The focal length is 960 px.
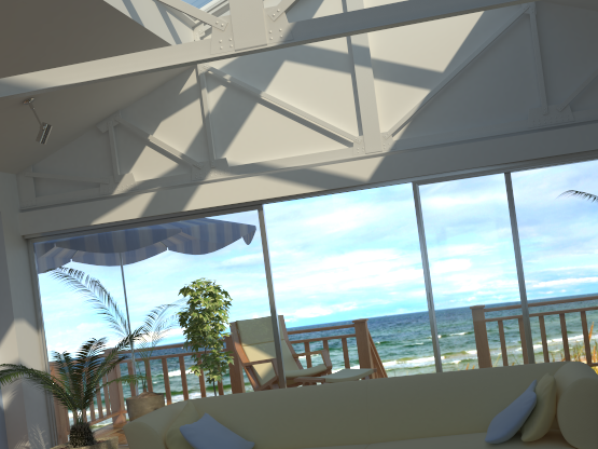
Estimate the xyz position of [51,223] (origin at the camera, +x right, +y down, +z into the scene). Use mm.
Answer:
(-2183, -4, 8376)

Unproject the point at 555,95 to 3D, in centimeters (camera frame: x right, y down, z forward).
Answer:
(202, -101, 764)

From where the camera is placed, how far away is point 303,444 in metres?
5.37

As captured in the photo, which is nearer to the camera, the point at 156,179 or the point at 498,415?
the point at 498,415

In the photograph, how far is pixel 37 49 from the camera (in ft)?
21.1

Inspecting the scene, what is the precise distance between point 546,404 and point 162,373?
14.5ft

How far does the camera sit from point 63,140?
27.3ft

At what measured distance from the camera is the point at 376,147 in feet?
25.7

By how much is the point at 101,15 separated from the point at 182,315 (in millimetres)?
2510

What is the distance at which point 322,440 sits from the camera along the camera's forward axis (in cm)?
535

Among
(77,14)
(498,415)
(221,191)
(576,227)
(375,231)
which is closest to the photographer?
(498,415)

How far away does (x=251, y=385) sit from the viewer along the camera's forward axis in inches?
318

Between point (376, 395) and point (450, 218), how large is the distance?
2685 mm

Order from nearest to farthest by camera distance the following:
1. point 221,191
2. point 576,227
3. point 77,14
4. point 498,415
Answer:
point 498,415 → point 77,14 → point 576,227 → point 221,191

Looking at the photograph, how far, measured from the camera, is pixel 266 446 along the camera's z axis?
542 cm

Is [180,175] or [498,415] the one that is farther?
[180,175]

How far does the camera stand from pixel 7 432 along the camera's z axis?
8.07 metres

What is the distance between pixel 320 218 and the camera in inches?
572

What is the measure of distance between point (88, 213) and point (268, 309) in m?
1.79

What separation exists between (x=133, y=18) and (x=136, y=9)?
0.13 m

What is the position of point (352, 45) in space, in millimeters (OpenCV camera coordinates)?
(439, -1455, 7918)

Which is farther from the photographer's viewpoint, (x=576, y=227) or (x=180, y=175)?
(x=180, y=175)

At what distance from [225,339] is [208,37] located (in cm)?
259
